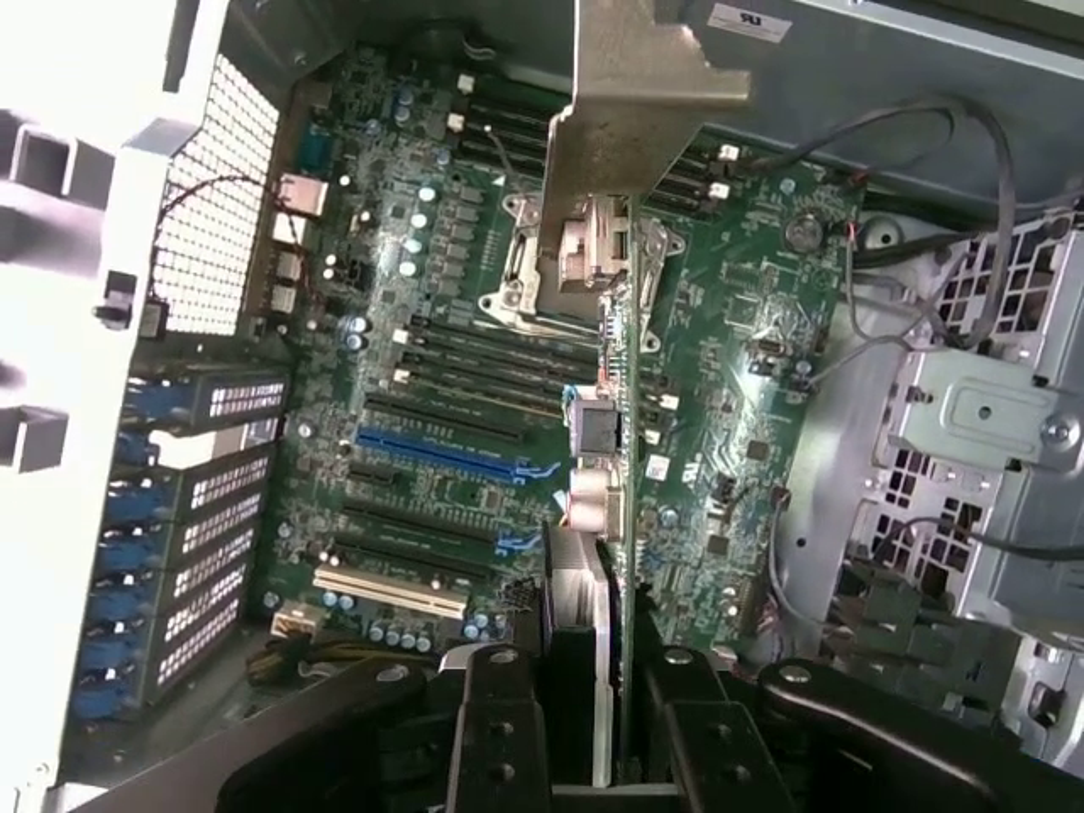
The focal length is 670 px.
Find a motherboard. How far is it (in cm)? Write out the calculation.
Location: (453, 380)
Opposite edges: (273, 327), (795, 446)
Apparent span = √((795 - 273)² + (446 - 327)²) = 535 px
Physical span ≈ 29.9 cm
Distance = focal length · physical span / apparent span = 670 · 29.9 / 535 = 37.4 cm
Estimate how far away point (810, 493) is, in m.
0.398
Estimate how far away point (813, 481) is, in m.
0.397
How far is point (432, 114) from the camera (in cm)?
36.1
